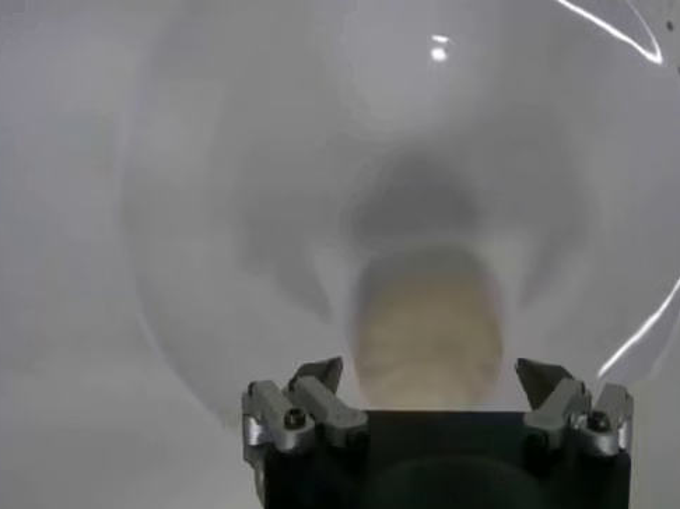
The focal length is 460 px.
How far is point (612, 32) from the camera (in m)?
0.249
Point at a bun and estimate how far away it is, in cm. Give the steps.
Pixel: (426, 336)
Edge pixels: (354, 326), (501, 326)
Apparent size = 501 − 354 = 147 px
True size ≈ 8.5 cm
Distance from the camera = focal length × true size ÷ apparent size = 460 × 8.5 ÷ 147 = 26.6 cm
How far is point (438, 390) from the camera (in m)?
0.263
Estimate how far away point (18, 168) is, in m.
0.247
